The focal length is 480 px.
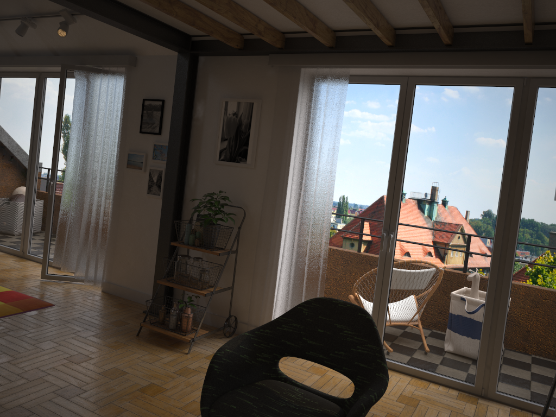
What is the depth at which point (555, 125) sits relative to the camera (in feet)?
10.6

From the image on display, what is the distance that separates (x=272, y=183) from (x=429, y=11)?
1.83m

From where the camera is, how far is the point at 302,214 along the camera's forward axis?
3.74 m

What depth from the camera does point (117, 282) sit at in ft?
15.7

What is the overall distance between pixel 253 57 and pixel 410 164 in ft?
5.20

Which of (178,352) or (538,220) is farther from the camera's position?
(178,352)

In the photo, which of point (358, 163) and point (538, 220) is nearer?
point (538, 220)

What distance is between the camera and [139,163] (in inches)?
183

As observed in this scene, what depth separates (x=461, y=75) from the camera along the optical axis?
3.48 m

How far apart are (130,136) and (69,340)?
2.01 m

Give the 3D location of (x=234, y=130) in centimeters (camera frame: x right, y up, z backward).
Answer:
(-38, 49, -413)

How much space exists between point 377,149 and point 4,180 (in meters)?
4.84

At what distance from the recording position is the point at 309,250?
12.1 ft

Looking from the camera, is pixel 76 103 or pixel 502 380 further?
pixel 76 103

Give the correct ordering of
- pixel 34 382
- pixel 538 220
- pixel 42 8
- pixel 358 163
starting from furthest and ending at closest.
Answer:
pixel 42 8 > pixel 358 163 > pixel 538 220 > pixel 34 382

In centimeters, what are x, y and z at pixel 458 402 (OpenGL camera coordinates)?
(123, -146, -327)

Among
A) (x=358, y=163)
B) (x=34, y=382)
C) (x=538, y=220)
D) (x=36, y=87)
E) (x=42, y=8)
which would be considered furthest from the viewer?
(x=36, y=87)

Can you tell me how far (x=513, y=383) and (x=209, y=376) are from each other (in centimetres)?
234

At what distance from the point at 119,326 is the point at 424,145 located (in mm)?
2829

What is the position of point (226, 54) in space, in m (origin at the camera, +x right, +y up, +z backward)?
(-0.44, 1.14, -4.10)

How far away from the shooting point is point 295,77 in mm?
3837

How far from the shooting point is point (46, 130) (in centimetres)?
573

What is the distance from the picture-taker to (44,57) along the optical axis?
17.2 ft
